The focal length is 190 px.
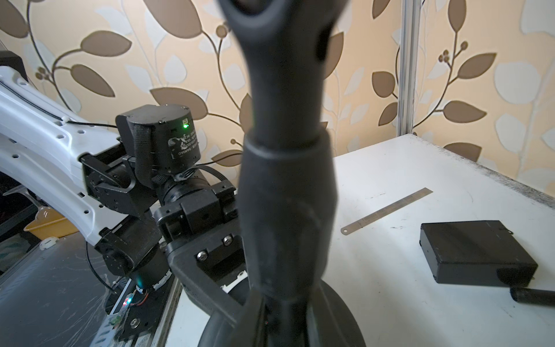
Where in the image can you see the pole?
(286, 195)

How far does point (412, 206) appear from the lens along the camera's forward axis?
15.96 inches

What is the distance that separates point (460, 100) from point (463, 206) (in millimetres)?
268

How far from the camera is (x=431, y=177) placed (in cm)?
45.8

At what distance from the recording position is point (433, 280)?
28.5 centimetres

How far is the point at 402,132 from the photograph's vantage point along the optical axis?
2.204ft

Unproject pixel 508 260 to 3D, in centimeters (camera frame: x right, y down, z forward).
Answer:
(28.2, 10.6, 24.1)

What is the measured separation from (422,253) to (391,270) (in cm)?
6.1

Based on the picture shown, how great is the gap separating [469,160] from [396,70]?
0.314 meters

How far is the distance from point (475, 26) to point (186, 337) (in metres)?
0.784

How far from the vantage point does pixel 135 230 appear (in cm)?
34.8

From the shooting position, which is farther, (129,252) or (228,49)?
(228,49)

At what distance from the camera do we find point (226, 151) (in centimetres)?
65.2

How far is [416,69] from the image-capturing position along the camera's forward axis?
1.917 ft

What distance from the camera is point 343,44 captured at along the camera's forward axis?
0.558m

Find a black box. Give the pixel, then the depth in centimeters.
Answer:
(478, 253), 25.8 centimeters

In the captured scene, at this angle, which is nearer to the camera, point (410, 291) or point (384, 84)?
point (410, 291)

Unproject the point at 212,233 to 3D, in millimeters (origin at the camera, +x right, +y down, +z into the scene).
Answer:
(-58, 50, 163)

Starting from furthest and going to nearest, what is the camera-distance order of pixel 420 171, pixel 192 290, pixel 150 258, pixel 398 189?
1. pixel 420 171
2. pixel 398 189
3. pixel 150 258
4. pixel 192 290
